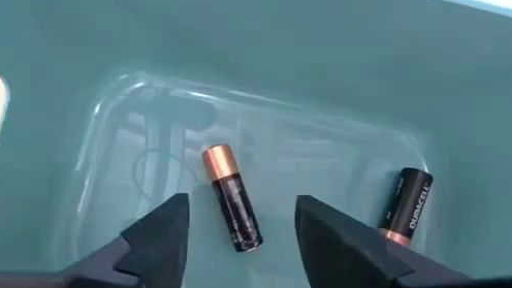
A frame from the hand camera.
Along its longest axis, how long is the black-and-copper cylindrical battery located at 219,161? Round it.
2 in
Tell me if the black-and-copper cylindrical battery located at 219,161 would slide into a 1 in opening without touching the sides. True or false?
True
